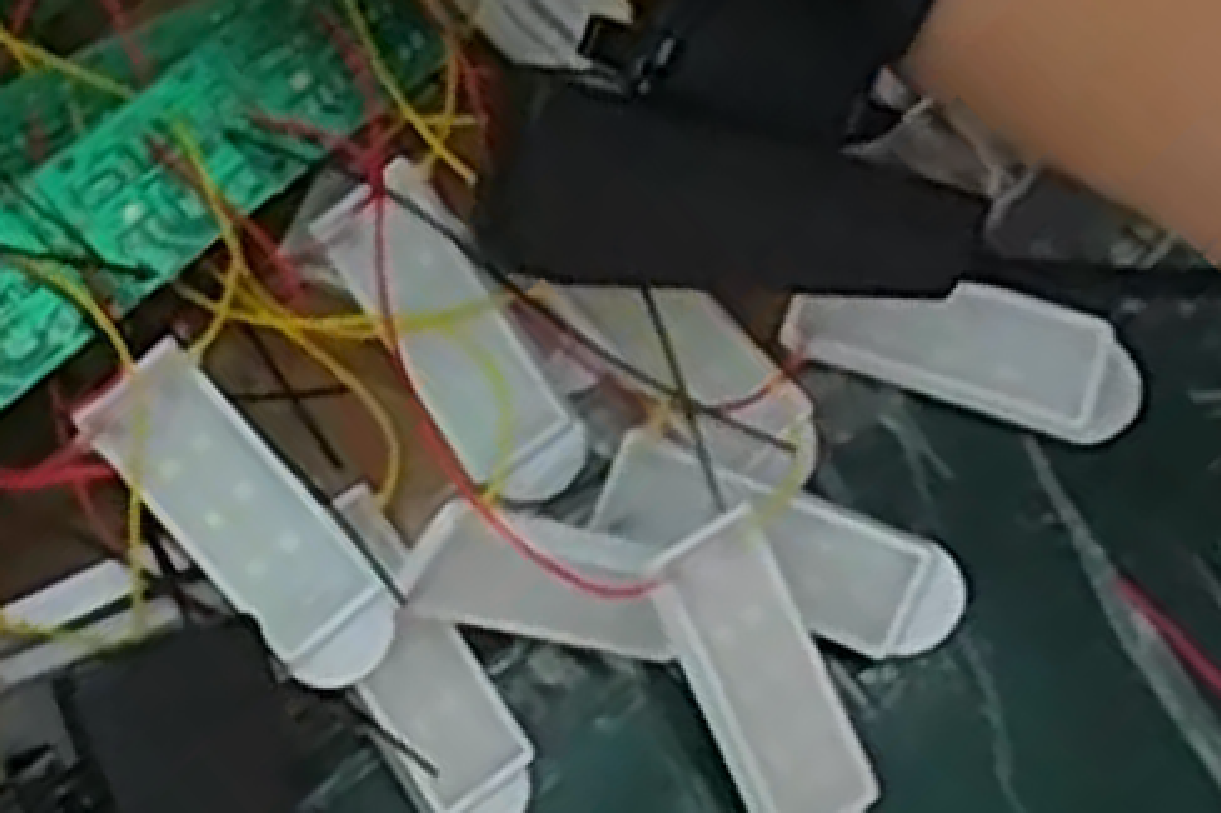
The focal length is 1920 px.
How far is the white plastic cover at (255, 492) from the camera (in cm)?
29.2
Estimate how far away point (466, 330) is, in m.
0.304
